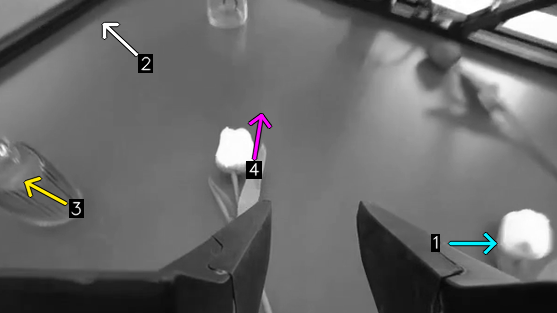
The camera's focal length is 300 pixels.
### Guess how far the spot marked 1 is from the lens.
11.6 inches.

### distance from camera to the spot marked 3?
8.4 inches.

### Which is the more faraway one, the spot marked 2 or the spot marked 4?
The spot marked 2.

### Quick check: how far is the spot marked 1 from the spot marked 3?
16.2 inches.

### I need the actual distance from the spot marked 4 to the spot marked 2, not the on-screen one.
10.5 inches.

